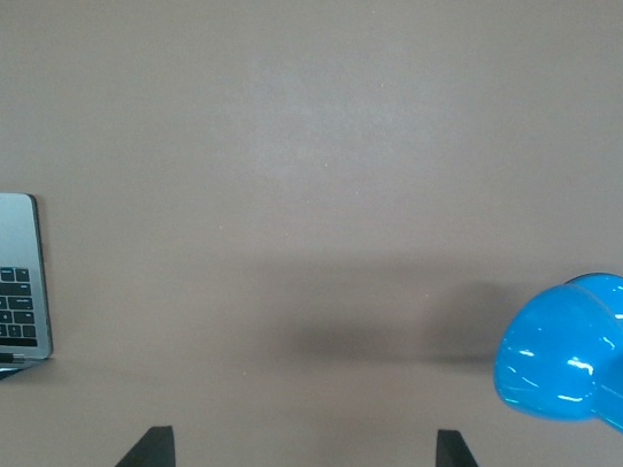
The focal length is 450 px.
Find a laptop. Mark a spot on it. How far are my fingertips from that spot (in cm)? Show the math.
Where the fingertips would meet: pixel (310, 439), depth ≈ 16.4 cm
Laptop: pixel (8, 305), depth ≈ 55.9 cm
Forward = object depth - fingertip depth = 55.9 - 16.4 = 39.5 cm
Right of the fingertips ≈ -40.9 cm
Down from the fingertips ≈ -2.5 cm
Total distance = √(forward² + right² + down²) = √(39.5² + (-40.9)² + (-2.5)²) = 56.9 cm
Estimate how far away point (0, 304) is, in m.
0.559
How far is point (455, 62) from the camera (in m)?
0.497
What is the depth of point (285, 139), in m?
0.517
